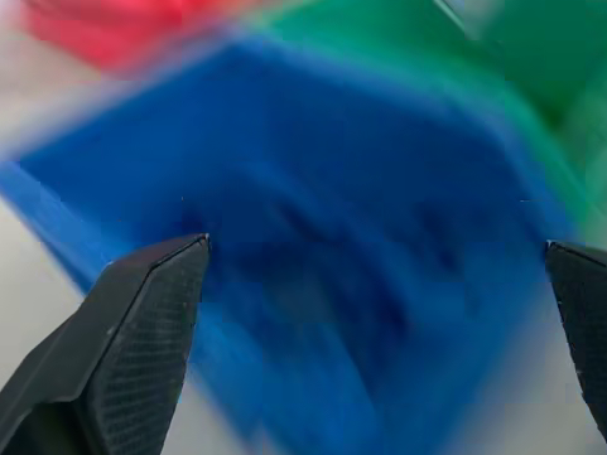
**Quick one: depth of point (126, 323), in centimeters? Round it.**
7 cm

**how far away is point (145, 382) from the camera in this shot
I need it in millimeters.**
71 mm

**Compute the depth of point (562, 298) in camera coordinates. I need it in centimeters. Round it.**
9 cm

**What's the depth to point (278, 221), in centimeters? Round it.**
23 cm

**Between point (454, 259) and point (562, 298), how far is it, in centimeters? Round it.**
10 cm

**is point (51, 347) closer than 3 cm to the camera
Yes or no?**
no

